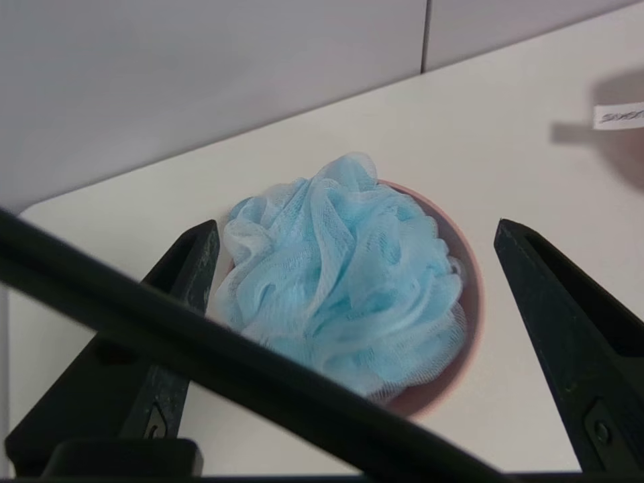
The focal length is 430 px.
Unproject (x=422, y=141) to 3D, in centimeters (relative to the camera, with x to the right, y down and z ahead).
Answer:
(8.4, -8.4, 36.2)

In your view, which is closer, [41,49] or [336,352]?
[336,352]

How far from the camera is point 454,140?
14.07 inches

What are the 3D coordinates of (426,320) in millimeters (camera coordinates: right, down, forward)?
(53, 40, 216)

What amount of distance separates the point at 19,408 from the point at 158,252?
15.7 cm

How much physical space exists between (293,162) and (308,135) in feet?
0.10

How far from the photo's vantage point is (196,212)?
0.37 meters

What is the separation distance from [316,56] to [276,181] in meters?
0.10

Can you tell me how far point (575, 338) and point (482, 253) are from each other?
242 mm

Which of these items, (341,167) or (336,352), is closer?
(336,352)

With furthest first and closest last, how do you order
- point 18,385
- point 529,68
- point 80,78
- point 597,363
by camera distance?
point 529,68 > point 18,385 > point 80,78 > point 597,363

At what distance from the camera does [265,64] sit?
12.83 inches

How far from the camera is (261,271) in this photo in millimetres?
216

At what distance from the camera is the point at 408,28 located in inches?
13.17

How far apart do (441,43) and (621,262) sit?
0.22 meters

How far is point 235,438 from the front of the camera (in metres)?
0.30

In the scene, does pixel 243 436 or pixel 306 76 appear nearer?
pixel 243 436

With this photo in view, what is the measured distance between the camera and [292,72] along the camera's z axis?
341 mm

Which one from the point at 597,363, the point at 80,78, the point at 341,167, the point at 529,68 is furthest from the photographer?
the point at 529,68

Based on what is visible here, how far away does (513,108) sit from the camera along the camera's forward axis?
35.9cm

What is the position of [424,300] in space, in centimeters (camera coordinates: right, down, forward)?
(5.1, 3.0, 21.5)

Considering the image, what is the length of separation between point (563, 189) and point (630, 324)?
0.28 m

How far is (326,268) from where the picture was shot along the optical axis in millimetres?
213
